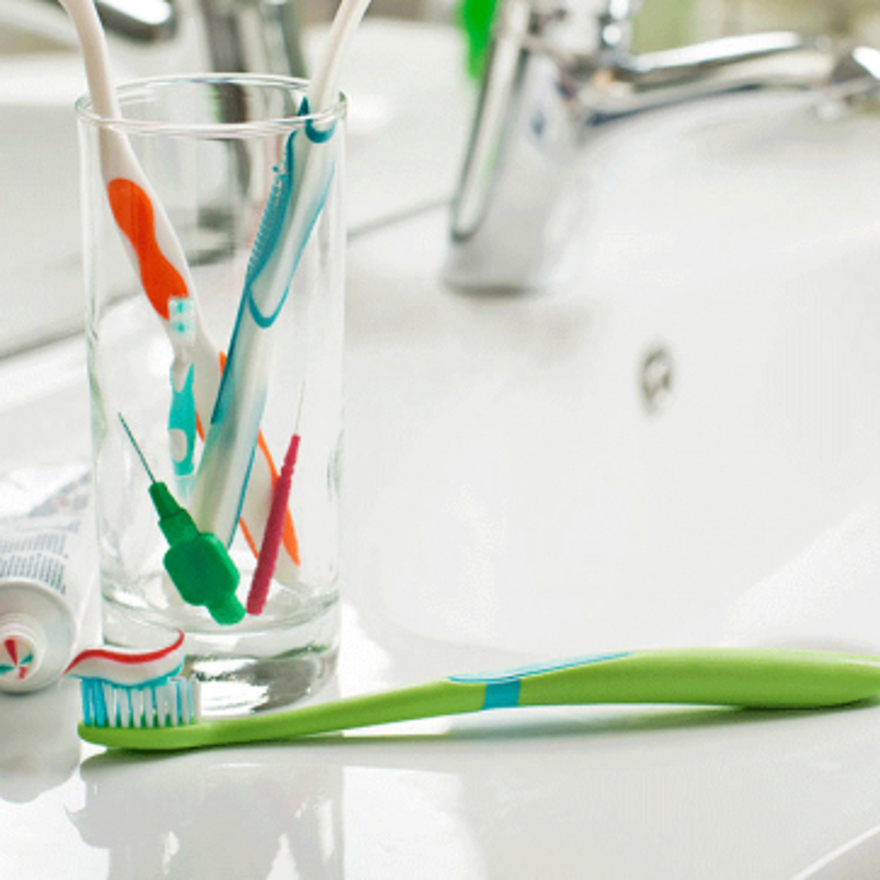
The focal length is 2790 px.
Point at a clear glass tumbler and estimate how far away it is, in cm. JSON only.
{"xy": [183, 347], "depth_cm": 63.9}
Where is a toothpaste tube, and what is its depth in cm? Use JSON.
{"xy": [30, 578], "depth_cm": 65.6}
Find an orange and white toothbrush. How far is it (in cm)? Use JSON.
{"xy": [122, 173], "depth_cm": 63.4}
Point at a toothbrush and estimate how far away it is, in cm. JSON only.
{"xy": [503, 692], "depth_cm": 64.2}
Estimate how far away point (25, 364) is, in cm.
83.8
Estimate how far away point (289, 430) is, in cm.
65.2
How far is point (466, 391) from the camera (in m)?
0.872
